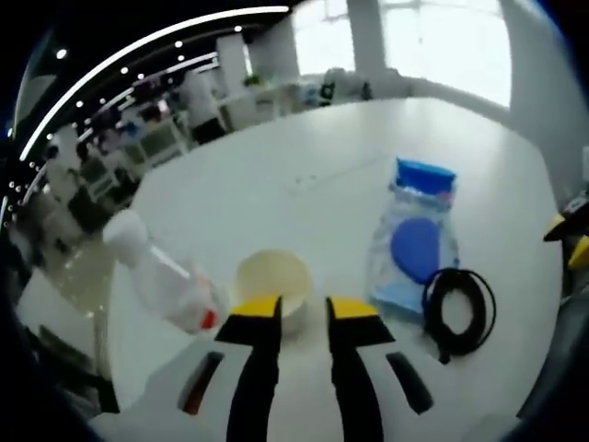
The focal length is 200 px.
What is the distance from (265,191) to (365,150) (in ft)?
0.952

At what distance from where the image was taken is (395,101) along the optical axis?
1055 millimetres

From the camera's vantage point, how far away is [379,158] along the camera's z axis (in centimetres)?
44.2

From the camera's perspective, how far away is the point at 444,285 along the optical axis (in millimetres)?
173

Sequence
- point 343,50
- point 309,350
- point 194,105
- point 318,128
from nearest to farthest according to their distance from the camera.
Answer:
point 309,350 < point 318,128 < point 194,105 < point 343,50

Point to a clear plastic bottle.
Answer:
[165, 276]

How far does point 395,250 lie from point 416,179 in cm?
18.3

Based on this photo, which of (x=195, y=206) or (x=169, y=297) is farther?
(x=195, y=206)

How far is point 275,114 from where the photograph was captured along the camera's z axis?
72.20 inches

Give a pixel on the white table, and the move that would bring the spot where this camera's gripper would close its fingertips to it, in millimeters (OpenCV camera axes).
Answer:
(276,183), offset (-51, -119, 282)

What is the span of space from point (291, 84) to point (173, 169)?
106.66 inches

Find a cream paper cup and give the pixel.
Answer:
(274, 278)

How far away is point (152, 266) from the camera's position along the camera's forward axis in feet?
0.315

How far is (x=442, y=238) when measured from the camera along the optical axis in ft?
0.783

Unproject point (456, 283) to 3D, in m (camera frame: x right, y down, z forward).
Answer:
(0.191, 0.082, 0.174)

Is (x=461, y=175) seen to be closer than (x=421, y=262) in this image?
No

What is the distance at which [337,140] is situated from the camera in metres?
0.553

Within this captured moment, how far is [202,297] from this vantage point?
0.125m

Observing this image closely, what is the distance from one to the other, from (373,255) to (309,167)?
0.906ft

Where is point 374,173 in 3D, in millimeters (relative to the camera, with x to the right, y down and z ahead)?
(155, -92, 393)
